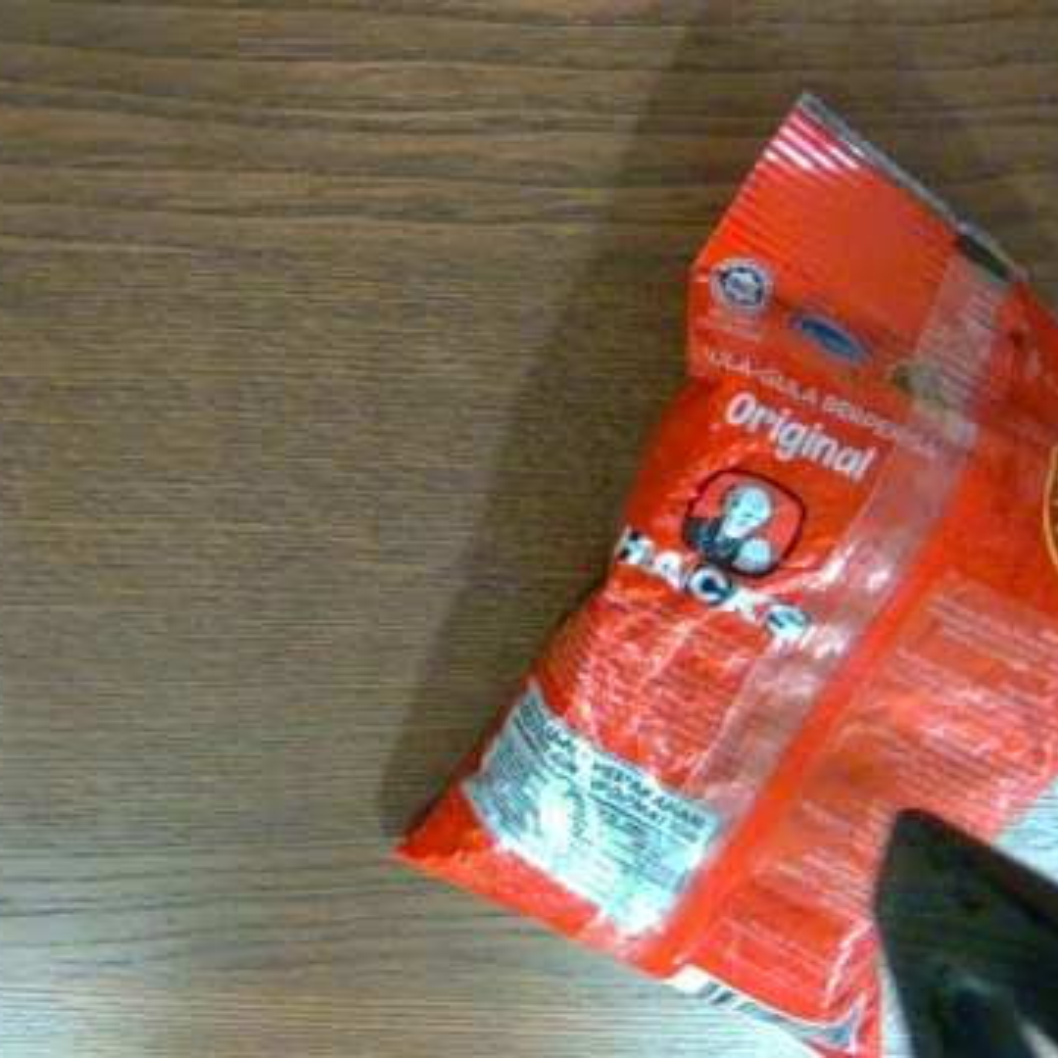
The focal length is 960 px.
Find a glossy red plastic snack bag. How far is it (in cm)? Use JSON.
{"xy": [944, 533], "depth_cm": 15.3}
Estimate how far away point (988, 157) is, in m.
0.164
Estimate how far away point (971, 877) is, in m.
0.081
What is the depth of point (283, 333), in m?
0.176
